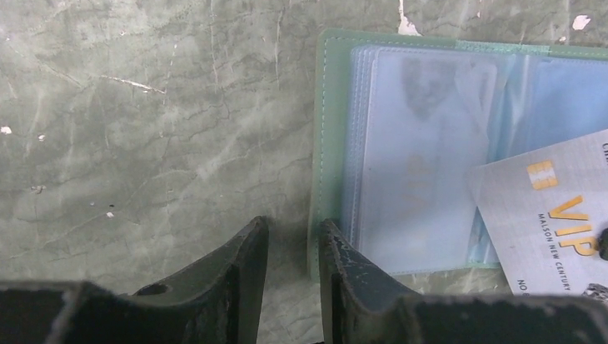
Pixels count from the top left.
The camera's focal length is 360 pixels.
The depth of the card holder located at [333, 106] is 14.6 centimetres.
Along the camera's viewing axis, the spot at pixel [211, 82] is 13.6 centimetres out.
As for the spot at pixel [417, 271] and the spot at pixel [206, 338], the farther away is the spot at pixel [417, 271].
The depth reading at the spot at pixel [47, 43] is 12.3 centimetres.
